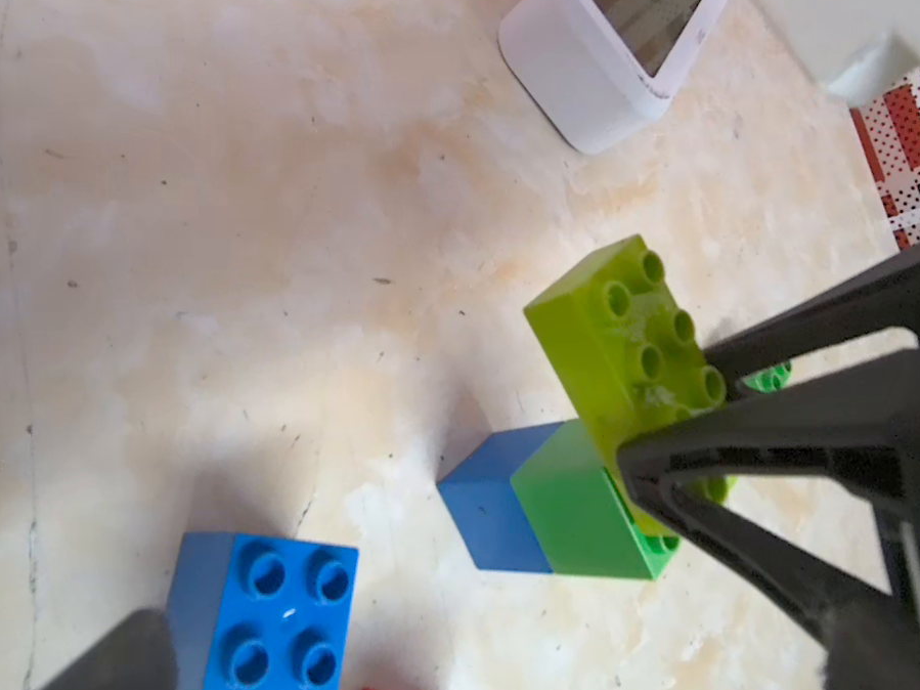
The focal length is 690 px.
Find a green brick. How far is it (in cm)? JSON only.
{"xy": [574, 508], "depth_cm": 19.1}
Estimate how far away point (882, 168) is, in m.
0.614
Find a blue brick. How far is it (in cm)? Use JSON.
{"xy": [260, 593], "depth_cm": 15.1}
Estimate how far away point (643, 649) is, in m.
0.275
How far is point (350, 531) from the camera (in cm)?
21.0
